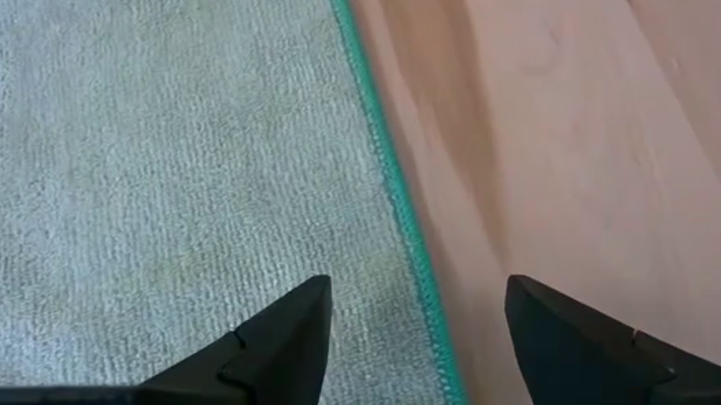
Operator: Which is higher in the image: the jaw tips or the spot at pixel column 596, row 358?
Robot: the jaw tips
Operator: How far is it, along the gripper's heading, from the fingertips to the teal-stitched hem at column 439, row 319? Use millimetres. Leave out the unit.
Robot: 10
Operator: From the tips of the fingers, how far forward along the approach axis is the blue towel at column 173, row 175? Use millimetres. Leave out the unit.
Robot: 37
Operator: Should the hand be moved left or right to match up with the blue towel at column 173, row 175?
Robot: left
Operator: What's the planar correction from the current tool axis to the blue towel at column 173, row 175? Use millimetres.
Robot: 76 left / 22 up
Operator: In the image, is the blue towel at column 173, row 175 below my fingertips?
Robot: no
